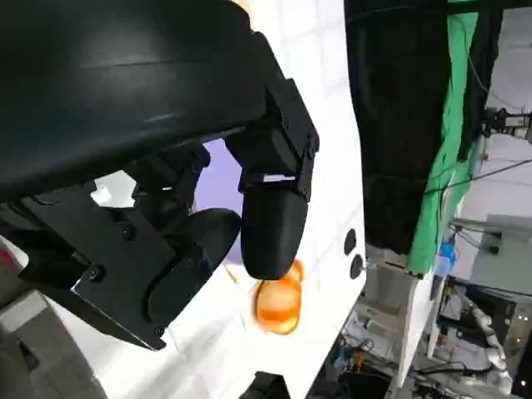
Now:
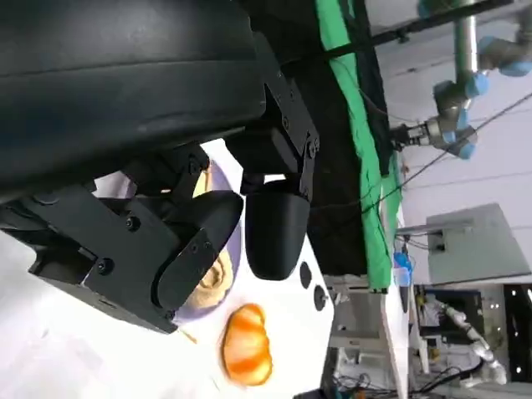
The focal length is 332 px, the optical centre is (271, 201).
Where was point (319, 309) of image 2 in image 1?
[352, 277]
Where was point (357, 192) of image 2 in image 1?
[427, 172]
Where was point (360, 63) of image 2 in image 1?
[480, 26]
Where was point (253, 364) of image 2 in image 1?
[282, 316]
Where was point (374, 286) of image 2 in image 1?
[411, 268]
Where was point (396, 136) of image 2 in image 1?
[490, 120]
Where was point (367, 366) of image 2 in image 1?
[374, 334]
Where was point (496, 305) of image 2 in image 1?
[525, 318]
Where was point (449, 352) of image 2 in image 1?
[458, 345]
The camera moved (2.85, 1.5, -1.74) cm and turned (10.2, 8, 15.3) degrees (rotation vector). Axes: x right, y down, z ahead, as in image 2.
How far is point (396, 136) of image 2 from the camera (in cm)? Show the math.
Match in image 1: (490, 120)
Lens distortion: small
With the camera's turn undone = (490, 120) rotated by (-10.2, -8, -15.3) degrees = (405, 141)
Parallax in x = 405 − 396 = 9 px, too small to triangulate
Depth ≈ 132.8 cm
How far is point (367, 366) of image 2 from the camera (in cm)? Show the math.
Match in image 1: (374, 334)
Lens distortion: small
With the camera's turn undone = (374, 334) rotated by (-10.2, -8, -15.3) degrees = (372, 372)
Parallax in y = 372 − 366 = 6 px, too small to triangulate
Depth ≈ 224.8 cm
